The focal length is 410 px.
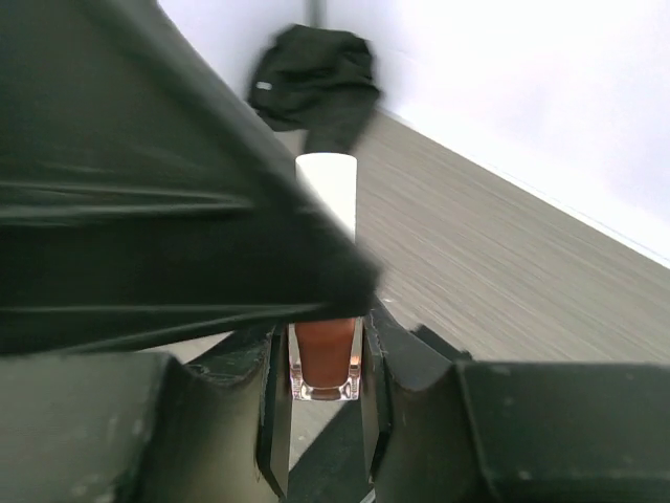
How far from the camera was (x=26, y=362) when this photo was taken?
3.4cm

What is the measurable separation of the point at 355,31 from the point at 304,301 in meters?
0.838

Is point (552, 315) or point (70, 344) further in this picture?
point (552, 315)

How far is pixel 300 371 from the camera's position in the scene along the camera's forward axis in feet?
0.365

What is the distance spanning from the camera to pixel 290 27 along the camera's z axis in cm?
75.4

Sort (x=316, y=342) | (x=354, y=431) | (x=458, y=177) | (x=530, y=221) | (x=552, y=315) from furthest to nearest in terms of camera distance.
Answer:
(x=458, y=177), (x=530, y=221), (x=552, y=315), (x=354, y=431), (x=316, y=342)

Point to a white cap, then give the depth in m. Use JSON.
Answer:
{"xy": [327, 189], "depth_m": 0.099}

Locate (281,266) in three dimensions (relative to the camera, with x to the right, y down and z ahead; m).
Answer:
(-0.010, 0.003, 0.074)

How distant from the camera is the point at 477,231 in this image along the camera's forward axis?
2.060ft

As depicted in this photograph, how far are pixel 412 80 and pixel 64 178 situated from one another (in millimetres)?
787

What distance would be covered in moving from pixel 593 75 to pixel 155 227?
662 millimetres

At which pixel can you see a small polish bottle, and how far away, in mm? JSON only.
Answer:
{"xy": [325, 355], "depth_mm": 107}

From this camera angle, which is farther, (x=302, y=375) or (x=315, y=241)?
(x=302, y=375)

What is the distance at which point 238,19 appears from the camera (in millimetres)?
708

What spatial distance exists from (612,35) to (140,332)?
65.3 centimetres

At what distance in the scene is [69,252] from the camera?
2.56 inches

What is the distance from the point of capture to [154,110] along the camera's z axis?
2.52 inches

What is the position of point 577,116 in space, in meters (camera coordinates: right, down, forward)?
(0.354, -0.197, 0.598)

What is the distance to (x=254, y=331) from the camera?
9.9cm
